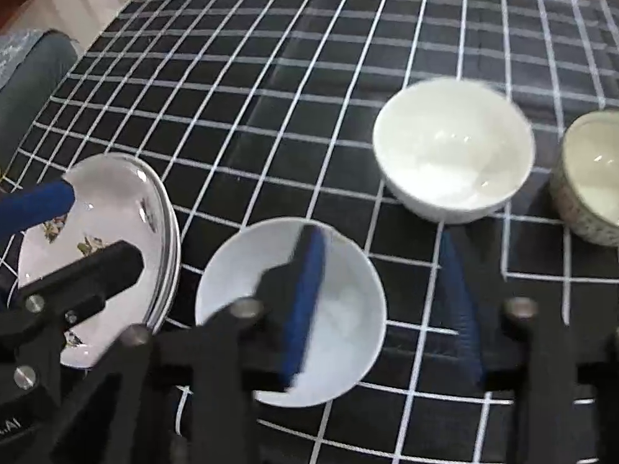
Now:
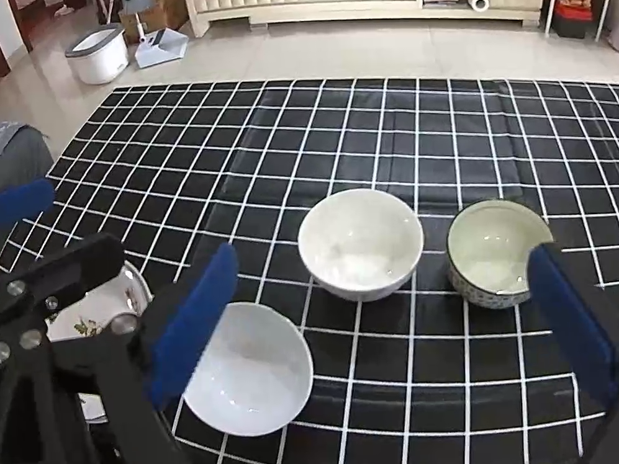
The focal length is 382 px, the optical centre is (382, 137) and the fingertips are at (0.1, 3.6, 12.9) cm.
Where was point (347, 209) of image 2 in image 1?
[433, 106]
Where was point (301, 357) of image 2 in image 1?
[372, 296]
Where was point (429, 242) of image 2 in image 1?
[538, 156]
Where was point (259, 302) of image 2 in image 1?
[312, 217]
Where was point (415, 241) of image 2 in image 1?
[522, 153]
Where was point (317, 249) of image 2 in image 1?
[394, 152]
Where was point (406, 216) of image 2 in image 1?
[510, 120]
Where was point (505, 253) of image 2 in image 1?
[613, 180]
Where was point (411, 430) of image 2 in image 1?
[494, 397]
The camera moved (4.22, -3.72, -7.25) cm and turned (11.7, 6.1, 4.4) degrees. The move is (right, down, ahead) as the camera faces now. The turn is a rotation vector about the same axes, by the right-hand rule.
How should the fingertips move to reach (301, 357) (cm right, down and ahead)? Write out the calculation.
In image 1: (372, 296)
Lens distortion: too large to triangulate
Estimated depth ≈ 25.0 cm
Right of the camera ≈ -6.2 cm
Down from the camera ≈ 16.8 cm
Offset = (right, down, depth) − fingertips = (-6.2, 16.8, 25.0) − (0.1, 3.6, 12.9) = (-6.3, 13.2, 12.1) cm
Between the fingers? no
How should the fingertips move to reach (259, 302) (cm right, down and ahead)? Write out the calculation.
In image 1: (312, 217)
Lens distortion: too large to triangulate
Estimated depth ≈ 32.7 cm
Right of the camera ≈ -11.7 cm
Down from the camera ≈ 15.8 cm
Offset = (right, down, depth) − fingertips = (-11.7, 15.8, 32.7) − (0.1, 3.6, 12.9) = (-11.8, 12.2, 19.8) cm
Between the fingers? no
